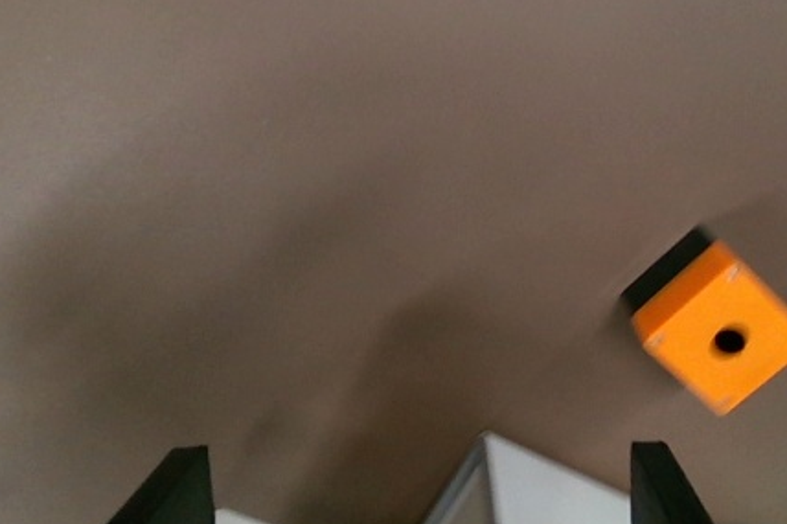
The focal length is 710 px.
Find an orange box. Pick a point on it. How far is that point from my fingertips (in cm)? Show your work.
Where the fingertips would meet: pixel (422, 456), depth ≈ 16.4 cm
Orange box: pixel (708, 318), depth ≈ 42.3 cm
Ahead = object depth - fingertip depth = 42.3 - 16.4 = 25.9 cm
Right of the fingertips ≈ 15.3 cm
Down from the fingertips ≈ 1.3 cm
Total distance = √(ahead² + right² + down²) = √(25.9² + 15.3² + 1.3²) = 30.1 cm
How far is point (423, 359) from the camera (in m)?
0.495
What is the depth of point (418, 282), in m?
0.475
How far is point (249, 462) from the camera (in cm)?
51.7
